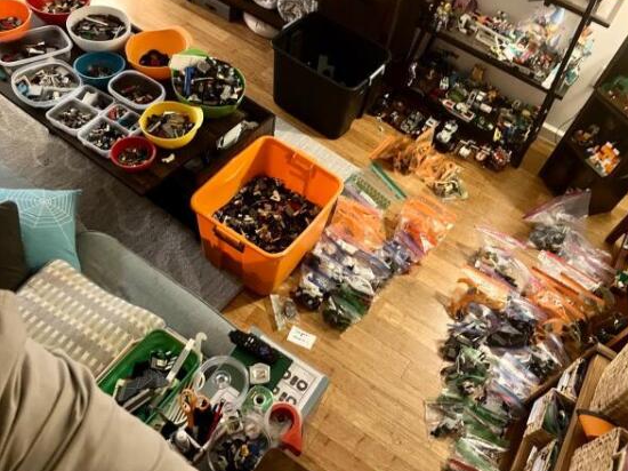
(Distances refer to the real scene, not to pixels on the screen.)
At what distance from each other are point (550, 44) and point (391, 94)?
78cm

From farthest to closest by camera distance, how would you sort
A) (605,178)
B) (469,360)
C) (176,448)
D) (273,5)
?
(273,5) > (605,178) > (469,360) > (176,448)

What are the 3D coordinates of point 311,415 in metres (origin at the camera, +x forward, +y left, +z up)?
(1.72, 0.01, -0.60)

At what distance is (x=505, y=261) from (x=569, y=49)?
2.99 ft

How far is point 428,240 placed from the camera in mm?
2222

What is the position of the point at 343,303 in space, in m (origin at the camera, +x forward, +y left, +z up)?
(1.96, -0.11, -0.26)

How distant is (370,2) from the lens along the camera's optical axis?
2.31 m

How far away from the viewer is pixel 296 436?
4.68ft

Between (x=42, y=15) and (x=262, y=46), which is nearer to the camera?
(x=42, y=15)

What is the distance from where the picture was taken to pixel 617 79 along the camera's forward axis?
2.15 metres

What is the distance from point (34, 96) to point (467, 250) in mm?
1775

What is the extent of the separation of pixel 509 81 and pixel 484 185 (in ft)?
1.89

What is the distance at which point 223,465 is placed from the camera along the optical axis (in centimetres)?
124

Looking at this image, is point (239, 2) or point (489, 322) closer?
point (489, 322)

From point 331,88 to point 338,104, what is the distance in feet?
0.27

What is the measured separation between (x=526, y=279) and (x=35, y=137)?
219cm

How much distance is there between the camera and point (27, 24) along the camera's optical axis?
189 cm

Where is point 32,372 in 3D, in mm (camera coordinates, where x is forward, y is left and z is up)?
(786, 424, -205)

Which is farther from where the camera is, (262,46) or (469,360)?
(262,46)

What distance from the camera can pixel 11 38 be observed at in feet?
6.07

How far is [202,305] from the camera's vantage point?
59.6 inches

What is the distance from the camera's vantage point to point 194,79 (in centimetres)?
183

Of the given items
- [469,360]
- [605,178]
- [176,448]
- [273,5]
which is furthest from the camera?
[273,5]
